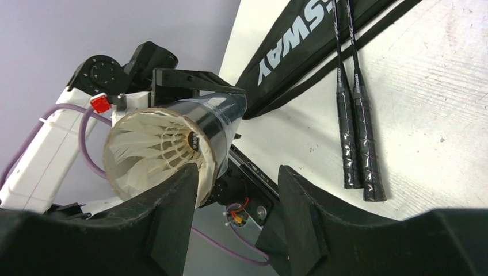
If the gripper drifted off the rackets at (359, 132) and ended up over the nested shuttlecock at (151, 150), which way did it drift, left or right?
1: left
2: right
1: left
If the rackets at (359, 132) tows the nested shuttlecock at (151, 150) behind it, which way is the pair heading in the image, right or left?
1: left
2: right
2: right
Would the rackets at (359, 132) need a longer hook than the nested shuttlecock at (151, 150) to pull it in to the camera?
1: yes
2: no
1: yes
